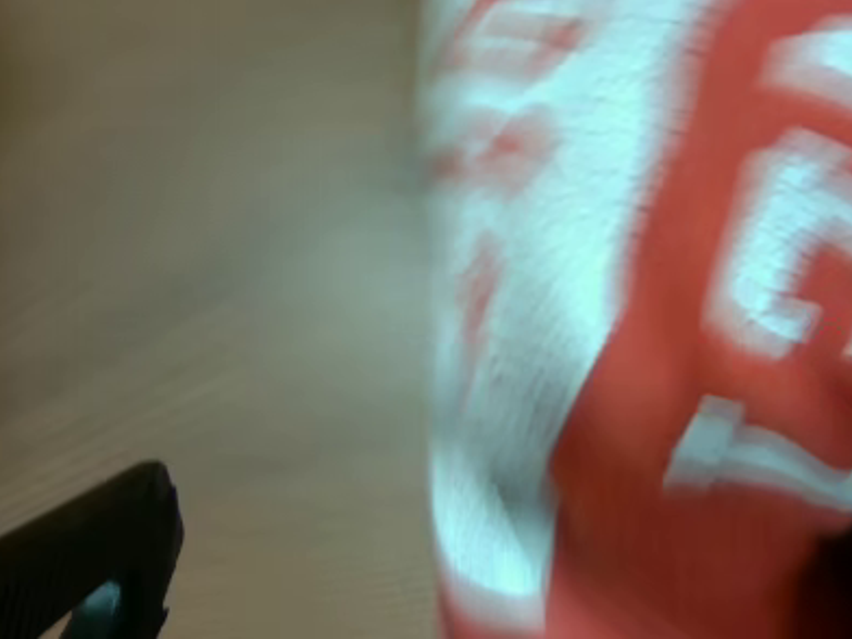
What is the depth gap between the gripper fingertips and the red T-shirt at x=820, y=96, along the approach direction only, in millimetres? 34 millimetres.
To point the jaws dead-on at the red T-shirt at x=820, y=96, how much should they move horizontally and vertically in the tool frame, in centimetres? 4.5 centimetres right, then 4.6 centimetres up.
